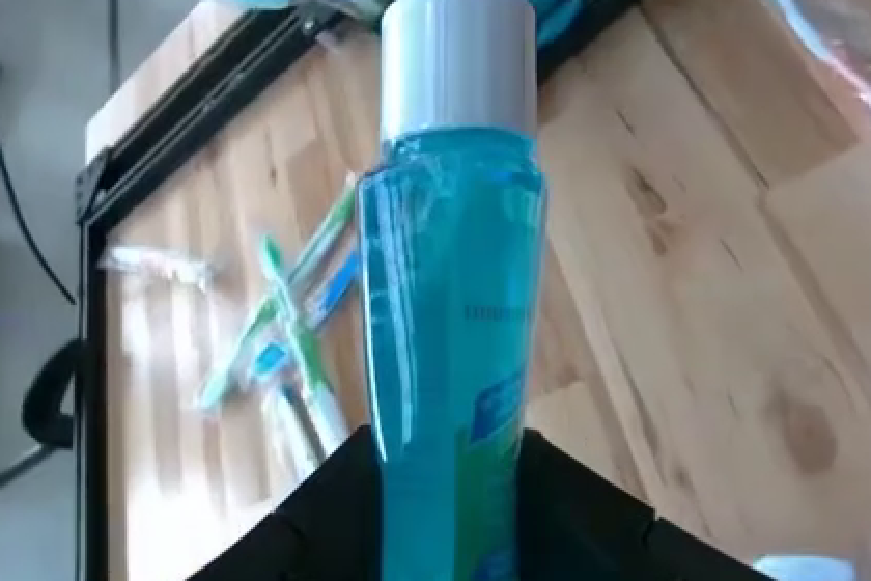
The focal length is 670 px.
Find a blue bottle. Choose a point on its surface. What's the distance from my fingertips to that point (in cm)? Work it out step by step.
Where the fingertips would meet: at (453, 470), depth ≈ 11.0 cm
Blue bottle: at (446, 347), depth ≈ 8.4 cm
Forward = object depth − fingertip depth = 8.4 − 11.0 = -2.6 cm
Right of the fingertips ≈ -0.3 cm
Down from the fingertips ≈ -2.0 cm
Distance = √(forward² + right² + down²) = √((-2.6)² + (-0.3)² + (-2.0)²) = 3.3 cm
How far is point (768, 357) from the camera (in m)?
0.268
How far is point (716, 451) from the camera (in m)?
0.271
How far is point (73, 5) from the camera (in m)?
3.404
